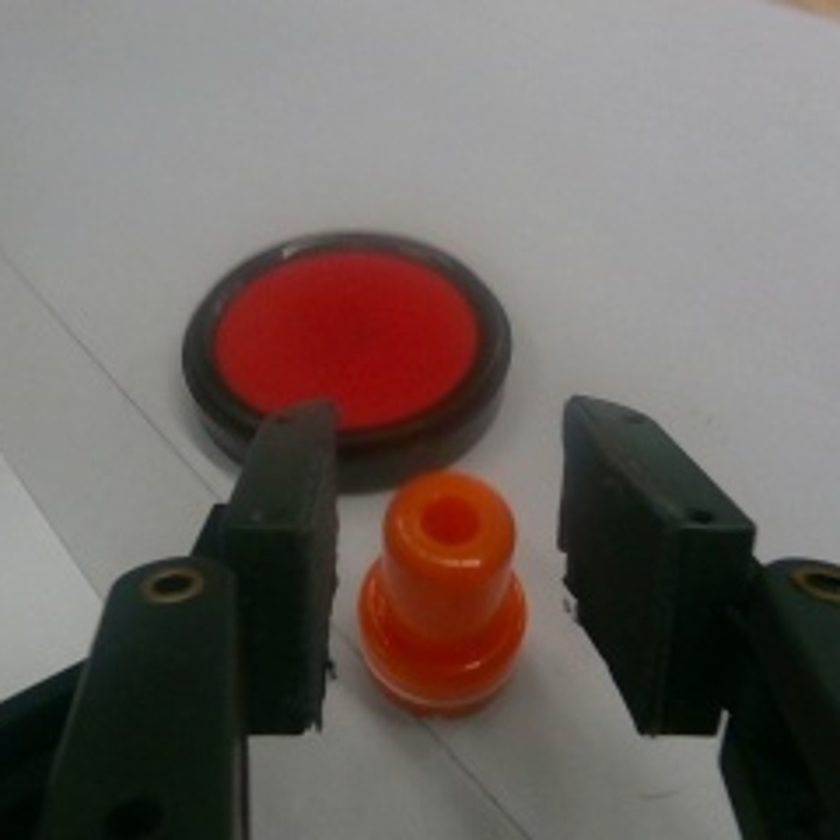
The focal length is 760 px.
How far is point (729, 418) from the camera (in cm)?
15.8
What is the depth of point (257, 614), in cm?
7.2
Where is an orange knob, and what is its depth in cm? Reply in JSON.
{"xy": [442, 614], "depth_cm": 8.9}
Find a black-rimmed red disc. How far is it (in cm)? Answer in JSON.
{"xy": [351, 320], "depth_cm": 16.3}
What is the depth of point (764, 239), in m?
0.199
